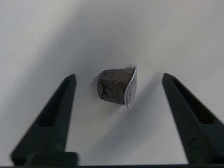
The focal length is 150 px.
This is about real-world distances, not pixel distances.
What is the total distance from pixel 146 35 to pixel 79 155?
139 mm

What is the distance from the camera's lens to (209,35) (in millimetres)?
125

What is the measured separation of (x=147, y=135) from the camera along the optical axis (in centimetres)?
16.3

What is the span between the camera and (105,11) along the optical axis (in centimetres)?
10.9

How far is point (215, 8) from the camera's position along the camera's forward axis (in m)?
0.117

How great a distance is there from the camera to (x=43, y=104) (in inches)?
5.25

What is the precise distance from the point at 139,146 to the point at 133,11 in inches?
5.38

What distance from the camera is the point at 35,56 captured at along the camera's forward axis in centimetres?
11.6

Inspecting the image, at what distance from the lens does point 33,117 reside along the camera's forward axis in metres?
0.138

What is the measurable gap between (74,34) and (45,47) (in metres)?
0.024

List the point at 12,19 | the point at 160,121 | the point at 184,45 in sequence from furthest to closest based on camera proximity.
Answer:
the point at 160,121 → the point at 184,45 → the point at 12,19

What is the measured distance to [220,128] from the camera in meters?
0.072

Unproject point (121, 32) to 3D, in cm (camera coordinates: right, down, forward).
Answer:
(0.7, -4.0, 11.6)

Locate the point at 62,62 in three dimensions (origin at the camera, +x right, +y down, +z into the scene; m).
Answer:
(-0.040, -0.017, 0.120)

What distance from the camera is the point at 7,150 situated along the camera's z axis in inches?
5.89

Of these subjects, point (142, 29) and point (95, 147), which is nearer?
point (142, 29)

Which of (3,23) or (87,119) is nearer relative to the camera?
(3,23)

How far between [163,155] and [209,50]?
12.6cm

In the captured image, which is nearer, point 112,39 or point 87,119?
point 112,39

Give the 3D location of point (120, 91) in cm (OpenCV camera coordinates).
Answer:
(0.6, 0.5, 10.5)

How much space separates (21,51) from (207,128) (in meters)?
0.131

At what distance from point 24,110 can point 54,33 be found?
0.075m

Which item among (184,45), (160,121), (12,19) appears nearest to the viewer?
(12,19)
